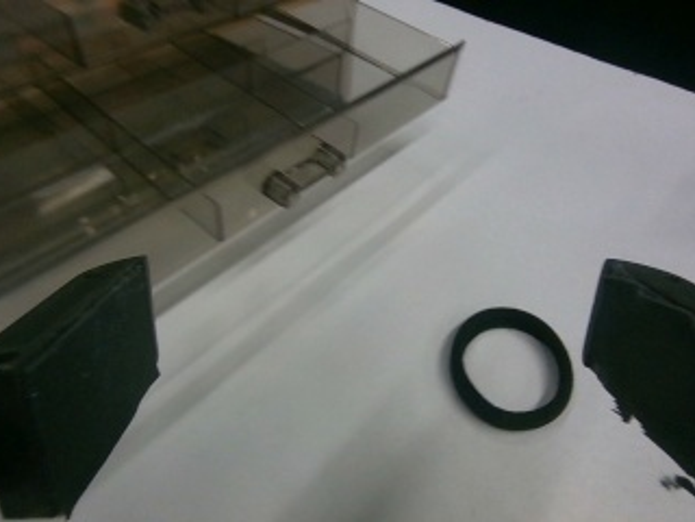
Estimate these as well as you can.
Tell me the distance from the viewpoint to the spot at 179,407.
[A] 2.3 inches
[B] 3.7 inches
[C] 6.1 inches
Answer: C
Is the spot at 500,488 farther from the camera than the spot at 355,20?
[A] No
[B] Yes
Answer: A
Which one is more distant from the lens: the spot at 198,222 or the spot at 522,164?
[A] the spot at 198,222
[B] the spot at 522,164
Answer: B
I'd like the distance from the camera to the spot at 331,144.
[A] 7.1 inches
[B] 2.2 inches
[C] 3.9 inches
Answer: A
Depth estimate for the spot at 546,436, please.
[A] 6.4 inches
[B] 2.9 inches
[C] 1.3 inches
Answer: A
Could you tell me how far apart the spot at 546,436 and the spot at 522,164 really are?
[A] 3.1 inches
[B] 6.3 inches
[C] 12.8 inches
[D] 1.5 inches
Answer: B
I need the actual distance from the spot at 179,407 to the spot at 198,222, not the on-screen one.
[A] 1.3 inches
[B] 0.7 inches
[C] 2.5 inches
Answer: C
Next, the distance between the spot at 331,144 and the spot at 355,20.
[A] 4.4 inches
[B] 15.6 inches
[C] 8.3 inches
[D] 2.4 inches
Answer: A
